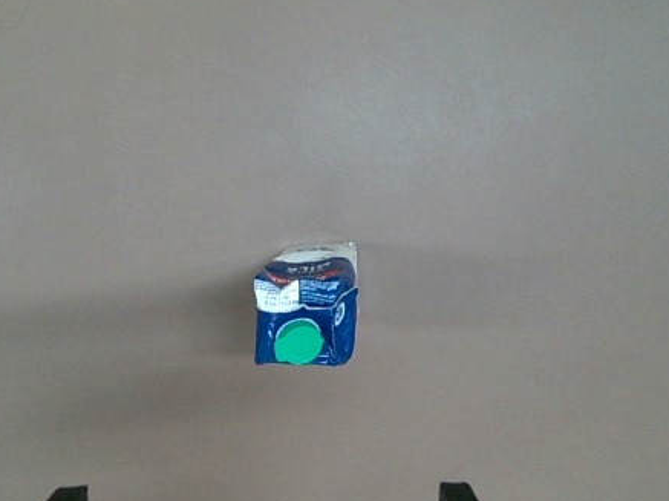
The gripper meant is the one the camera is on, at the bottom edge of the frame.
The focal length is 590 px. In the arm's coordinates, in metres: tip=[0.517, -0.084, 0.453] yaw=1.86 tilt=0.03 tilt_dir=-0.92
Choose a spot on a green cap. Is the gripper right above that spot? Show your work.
Green cap: pixel (297, 343)
Going straight down, the gripper lands at: (295, 317)
Offset right in the picture ~ 0.002 m
Offset up in the picture ~ -0.019 m
Picture right, in the arm's axes = (cos(yaw), sin(yaw)) = (cos(1.86), sin(1.86)) = (-0.285, 0.958)
Picture up, in the arm's axes = (-sin(yaw), cos(yaw)) = (-0.958, -0.285)
Move = offset right * picture right + offset up * picture up = 0.002 * (-0.285, 0.958) + (-0.019) * (-0.958, -0.285) = (0.018, 0.007) m
Goal = tip + move = (0.517, -0.084) + (0.018, 0.007) = (0.535, -0.077) m
Distance to move = sqrt(0.018**2 + 0.007**2) = 0.019 m
Lined up (within 0.02 m)? 0.019 < 0.02, so yes
